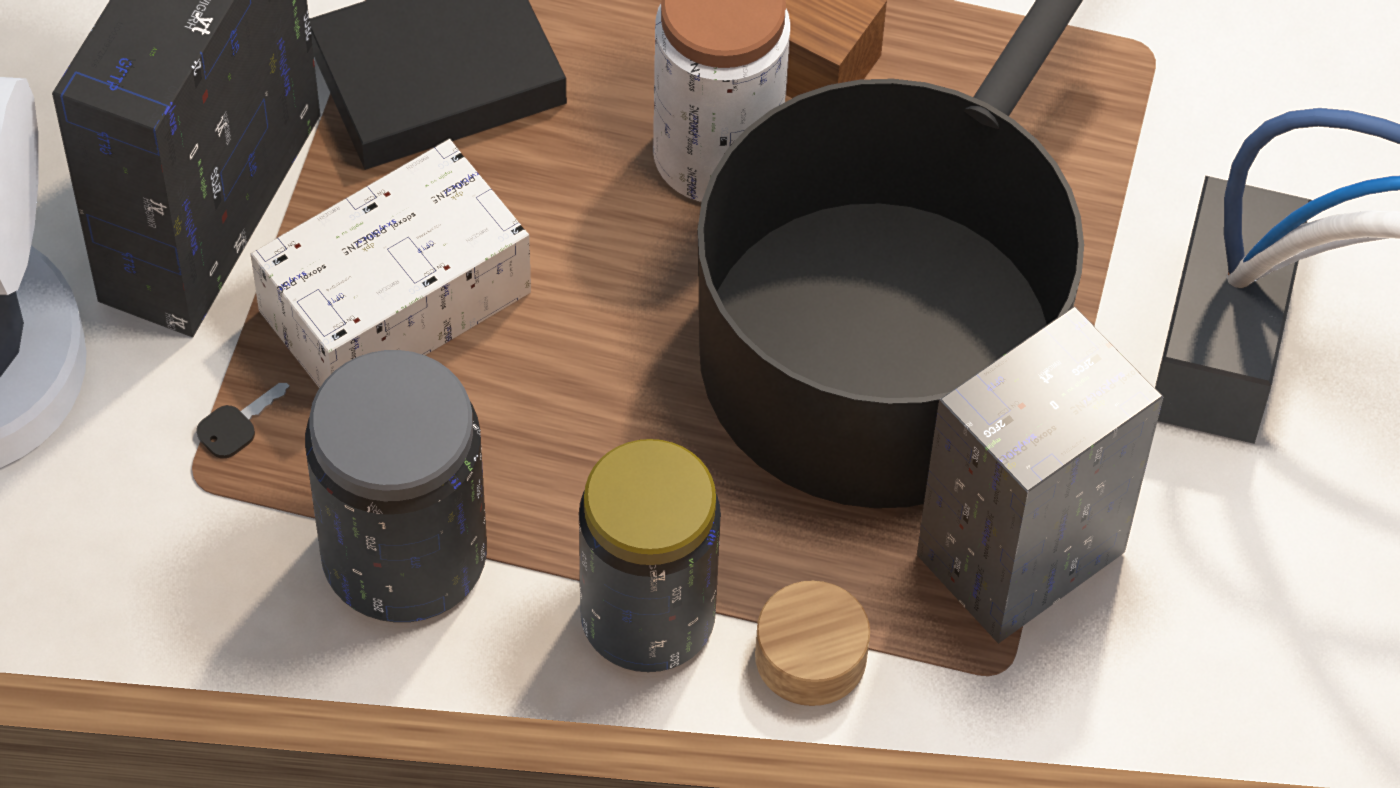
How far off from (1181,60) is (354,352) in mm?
514

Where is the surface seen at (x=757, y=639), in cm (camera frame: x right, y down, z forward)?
(2.9, 12.5, 193.8)

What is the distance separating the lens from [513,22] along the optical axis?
213.4 cm

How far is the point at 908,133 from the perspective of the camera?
6.712 feet

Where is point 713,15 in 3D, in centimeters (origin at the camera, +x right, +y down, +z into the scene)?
(0.7, -19.9, 199.4)

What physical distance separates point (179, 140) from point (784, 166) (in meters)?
0.33

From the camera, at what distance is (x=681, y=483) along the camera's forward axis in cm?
186.5

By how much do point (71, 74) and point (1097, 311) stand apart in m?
0.57

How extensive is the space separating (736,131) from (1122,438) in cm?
30.5

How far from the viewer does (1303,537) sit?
6.589 feet

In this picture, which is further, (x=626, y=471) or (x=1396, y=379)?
(x=1396, y=379)

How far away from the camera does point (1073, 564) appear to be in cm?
195.7

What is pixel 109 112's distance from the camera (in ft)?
6.21

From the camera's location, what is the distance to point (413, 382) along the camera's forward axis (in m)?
1.88

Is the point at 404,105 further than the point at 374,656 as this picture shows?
Yes

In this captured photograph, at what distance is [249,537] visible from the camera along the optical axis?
2.00 meters

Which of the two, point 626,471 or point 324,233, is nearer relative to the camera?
point 626,471

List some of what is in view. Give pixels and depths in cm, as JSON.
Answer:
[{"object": "cylinder", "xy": [812, 643], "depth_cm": 193.5}, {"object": "pot", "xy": [879, 268], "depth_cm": 208.2}]
